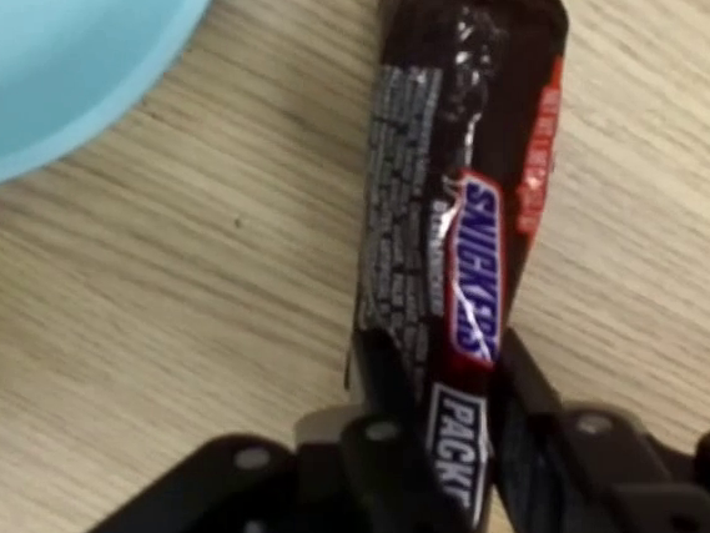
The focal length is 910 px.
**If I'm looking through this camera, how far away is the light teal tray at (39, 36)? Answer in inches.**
Approx. 7.0 in.

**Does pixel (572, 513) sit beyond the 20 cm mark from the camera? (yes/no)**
No.

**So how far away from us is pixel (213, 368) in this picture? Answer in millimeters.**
Approx. 206 mm.

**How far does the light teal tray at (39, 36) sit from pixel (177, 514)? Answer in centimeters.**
Approx. 11.3 cm.

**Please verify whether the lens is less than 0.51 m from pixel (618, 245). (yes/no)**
Yes.

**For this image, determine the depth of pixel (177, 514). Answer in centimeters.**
Approx. 10.5 cm.

